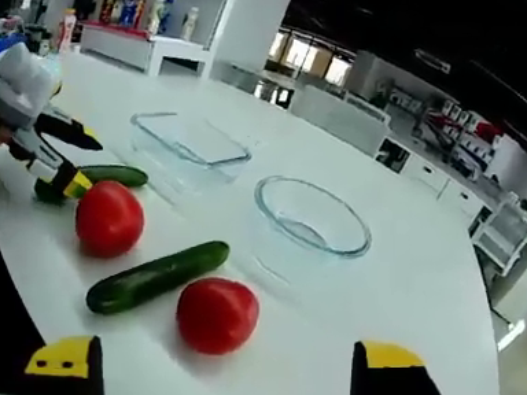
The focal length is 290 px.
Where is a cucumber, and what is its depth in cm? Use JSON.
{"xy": [120, 292], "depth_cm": 21.6}
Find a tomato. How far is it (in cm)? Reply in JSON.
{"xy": [217, 309], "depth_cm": 20.6}
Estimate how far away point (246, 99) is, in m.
1.176
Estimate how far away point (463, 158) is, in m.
5.246
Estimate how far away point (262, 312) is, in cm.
28.3
